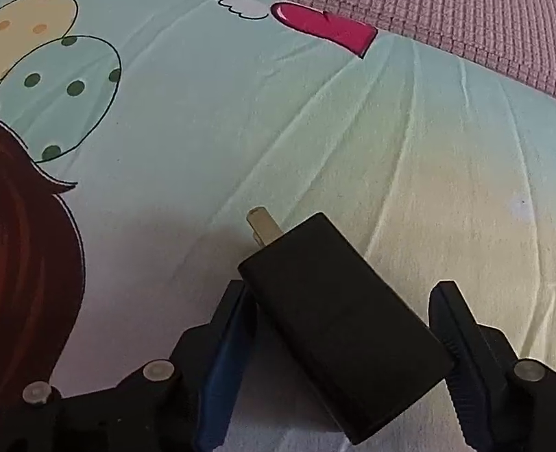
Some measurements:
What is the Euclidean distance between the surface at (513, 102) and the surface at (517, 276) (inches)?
3.7 inches.
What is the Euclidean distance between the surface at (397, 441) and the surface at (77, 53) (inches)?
7.4 inches.
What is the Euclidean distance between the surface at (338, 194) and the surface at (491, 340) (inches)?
2.9 inches.
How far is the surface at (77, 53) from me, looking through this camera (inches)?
6.0 inches.
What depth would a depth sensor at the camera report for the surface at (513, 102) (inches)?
7.0 inches.
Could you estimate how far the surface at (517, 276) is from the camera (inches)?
5.4 inches.
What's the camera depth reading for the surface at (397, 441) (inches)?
4.5 inches.
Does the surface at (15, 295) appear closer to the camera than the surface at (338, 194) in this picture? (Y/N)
Y.
